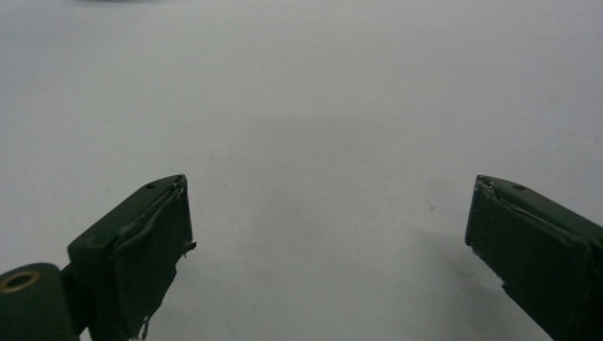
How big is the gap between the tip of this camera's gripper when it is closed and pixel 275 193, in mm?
28

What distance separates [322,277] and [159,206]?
0.207 ft

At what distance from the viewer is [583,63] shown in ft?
0.525

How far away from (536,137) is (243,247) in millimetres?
136

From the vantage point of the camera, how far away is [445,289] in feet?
0.348

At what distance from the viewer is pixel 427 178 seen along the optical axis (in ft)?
0.426

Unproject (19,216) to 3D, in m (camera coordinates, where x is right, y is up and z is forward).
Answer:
(-0.125, -0.021, 0.136)

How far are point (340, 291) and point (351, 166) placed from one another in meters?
0.053

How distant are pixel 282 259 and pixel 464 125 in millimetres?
103

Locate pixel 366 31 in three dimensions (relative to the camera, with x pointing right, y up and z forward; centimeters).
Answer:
(4.0, 8.5, 19.0)

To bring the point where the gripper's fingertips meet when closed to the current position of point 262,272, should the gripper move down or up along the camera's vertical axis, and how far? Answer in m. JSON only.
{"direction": "down", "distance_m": 0.031}

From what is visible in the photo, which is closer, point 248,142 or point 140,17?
point 248,142

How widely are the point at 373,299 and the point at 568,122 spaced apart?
0.399 feet

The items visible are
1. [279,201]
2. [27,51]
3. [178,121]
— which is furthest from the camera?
[27,51]

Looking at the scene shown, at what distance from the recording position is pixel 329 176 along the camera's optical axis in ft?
0.440

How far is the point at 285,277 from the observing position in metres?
0.112

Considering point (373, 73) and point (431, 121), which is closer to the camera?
point (431, 121)

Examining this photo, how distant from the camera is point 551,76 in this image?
6.16 inches

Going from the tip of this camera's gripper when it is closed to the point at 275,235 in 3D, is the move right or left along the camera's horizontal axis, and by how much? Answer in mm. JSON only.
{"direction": "left", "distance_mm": 19}

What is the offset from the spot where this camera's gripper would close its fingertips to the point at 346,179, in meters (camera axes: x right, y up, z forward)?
(0.011, 0.002, 0.020)

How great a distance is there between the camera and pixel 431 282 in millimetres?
108

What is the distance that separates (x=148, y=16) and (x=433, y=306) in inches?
10.01

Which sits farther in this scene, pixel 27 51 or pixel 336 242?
pixel 27 51

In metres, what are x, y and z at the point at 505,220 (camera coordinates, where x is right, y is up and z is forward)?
(0.050, -0.013, 0.075)

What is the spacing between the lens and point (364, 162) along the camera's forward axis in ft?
0.448

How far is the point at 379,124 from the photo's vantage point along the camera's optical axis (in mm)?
148

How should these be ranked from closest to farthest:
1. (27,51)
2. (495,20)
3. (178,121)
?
1. (178,121)
2. (495,20)
3. (27,51)
